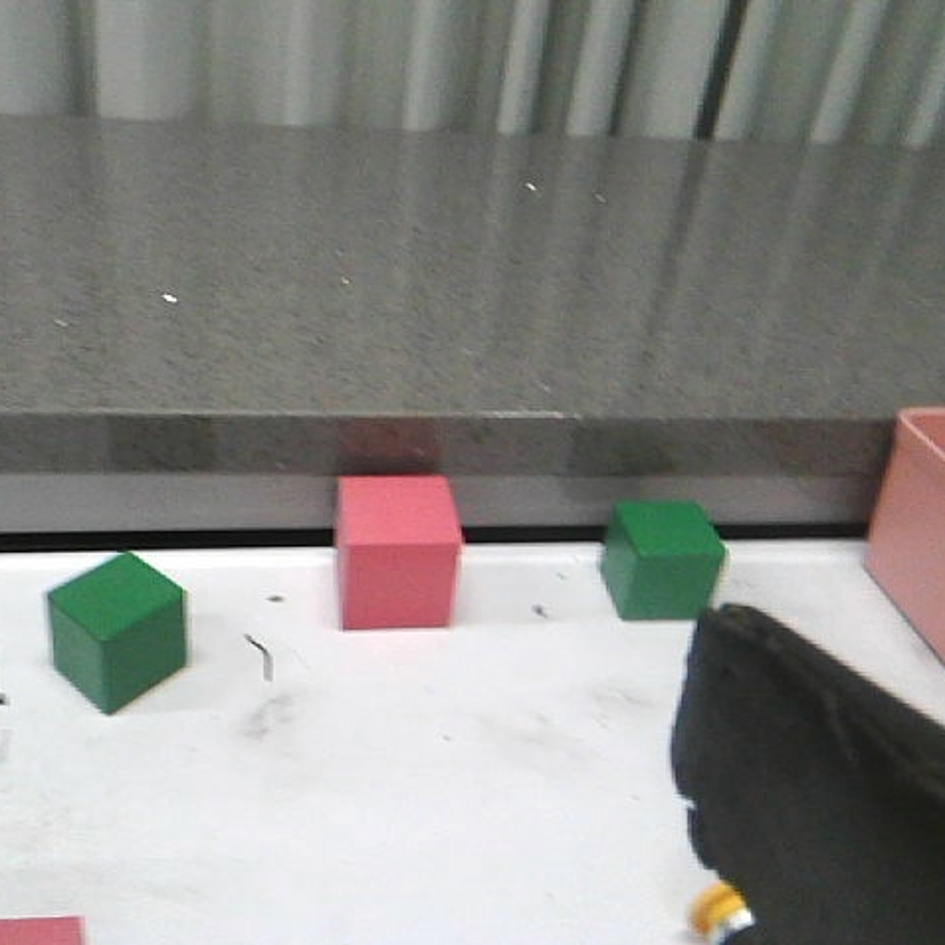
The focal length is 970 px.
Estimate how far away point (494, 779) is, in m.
0.440
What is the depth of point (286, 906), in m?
0.383
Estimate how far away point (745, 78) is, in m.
1.055
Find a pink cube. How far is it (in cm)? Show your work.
Pixel: (401, 539)
Endpoints: (399, 476), (399, 627)
Size in pixels = 627 − 476 = 151 px
Actual size ≈ 8.1 cm
Depth = focal length × actual size ÷ size in pixels = 970 × 8.1 ÷ 151 = 52.0 cm
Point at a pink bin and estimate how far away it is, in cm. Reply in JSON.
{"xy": [930, 529], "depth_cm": 51.4}
